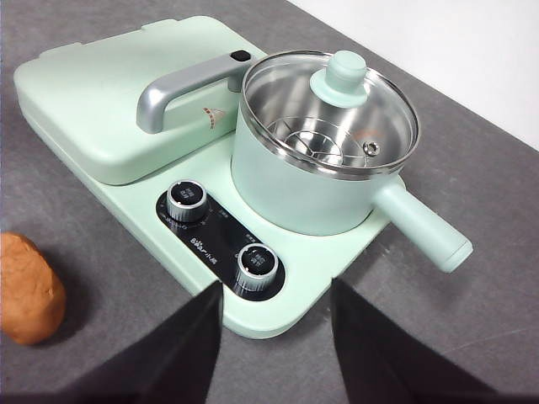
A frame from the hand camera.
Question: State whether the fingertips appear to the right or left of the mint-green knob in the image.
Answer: left

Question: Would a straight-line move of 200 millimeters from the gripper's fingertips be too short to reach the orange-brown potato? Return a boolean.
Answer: true

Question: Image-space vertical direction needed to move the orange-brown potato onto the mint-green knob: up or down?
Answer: up

